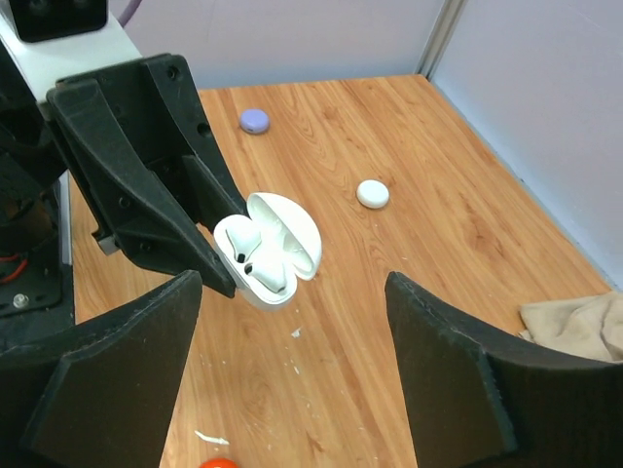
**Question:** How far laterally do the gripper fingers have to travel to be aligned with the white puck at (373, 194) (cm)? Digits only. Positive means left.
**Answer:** -10.3

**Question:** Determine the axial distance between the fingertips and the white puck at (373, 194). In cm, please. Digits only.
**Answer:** 32.9

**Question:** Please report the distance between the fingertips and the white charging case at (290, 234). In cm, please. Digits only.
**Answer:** 2.8

